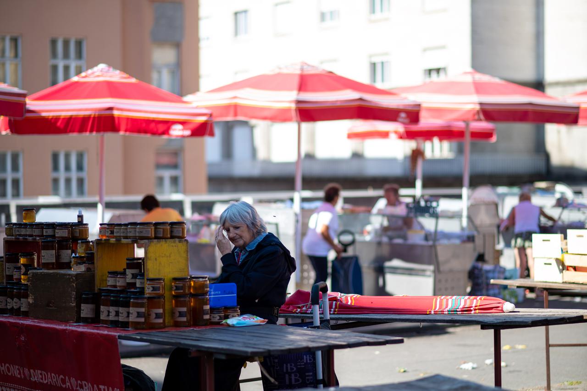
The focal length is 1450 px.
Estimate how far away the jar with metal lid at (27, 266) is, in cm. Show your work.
Edges: (26, 253), (26, 283)
Physical span ≈ 21.0 cm
Span in pixels = 283 - 253 = 30 px
Depth = focal length · physical span / span in pixels = 1450 · 21.0 / 30 = 1015.0 cm
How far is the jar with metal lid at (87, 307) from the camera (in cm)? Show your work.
Edges: (88, 291), (88, 323)
Physical span ≈ 20.0 cm
Span in pixels = 323 - 291 = 32 px
Depth = focal length · physical span / span in pixels = 1450 · 20.0 / 32 = 906.2 cm
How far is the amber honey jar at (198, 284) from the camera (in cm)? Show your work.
Edges: (190, 284), (209, 284)
Physical span ≈ 11.6 cm
Span in pixels = 209 - 190 = 19 px
Depth = focal length · physical span / span in pixels = 1450 · 11.6 / 19 = 885.3 cm
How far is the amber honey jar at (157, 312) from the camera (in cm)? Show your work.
Edges: (155, 295), (156, 328)
Physical span ≈ 19.9 cm
Span in pixels = √((156 - 155)² + (328 - 295)²) = 33 px
Depth = focal length · physical span / span in pixels = 1450 · 19.9 / 33 = 874.4 cm
